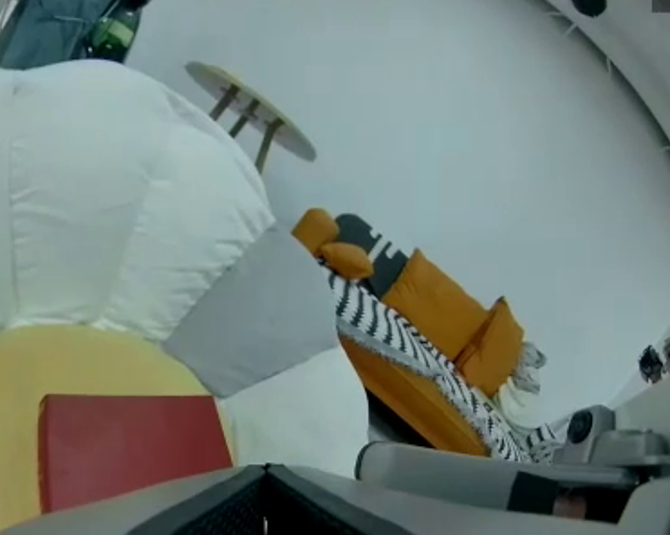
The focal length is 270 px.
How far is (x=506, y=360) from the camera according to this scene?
137.6 centimetres

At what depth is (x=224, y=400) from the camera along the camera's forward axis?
14.61 inches

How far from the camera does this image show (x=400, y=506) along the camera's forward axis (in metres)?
0.064

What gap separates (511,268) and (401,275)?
688mm

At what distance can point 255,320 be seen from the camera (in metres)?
0.411

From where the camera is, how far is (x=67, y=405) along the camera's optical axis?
0.129m

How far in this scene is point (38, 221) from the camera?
0.661 ft

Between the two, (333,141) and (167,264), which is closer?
(167,264)

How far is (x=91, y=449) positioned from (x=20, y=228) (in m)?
0.267

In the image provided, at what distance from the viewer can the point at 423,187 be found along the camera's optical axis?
5.073 feet

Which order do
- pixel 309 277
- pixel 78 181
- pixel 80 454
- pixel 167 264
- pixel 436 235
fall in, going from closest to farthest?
1. pixel 80 454
2. pixel 78 181
3. pixel 167 264
4. pixel 309 277
5. pixel 436 235

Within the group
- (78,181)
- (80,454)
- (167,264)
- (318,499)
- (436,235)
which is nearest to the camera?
(318,499)

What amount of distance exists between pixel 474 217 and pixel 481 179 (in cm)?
21.5

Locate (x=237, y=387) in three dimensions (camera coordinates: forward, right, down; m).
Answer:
(0.381, -0.150, 0.190)

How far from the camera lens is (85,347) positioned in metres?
0.236

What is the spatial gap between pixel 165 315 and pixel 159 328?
0.91 inches

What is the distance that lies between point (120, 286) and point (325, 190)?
1381 millimetres

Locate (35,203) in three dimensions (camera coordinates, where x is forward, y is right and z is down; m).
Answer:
(0.196, -0.327, -0.097)

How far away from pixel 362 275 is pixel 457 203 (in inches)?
31.66

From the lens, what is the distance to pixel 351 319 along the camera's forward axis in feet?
3.074

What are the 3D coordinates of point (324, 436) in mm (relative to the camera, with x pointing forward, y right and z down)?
(338, -6, 235)

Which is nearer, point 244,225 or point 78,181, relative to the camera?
point 78,181

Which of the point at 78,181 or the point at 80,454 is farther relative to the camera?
the point at 78,181
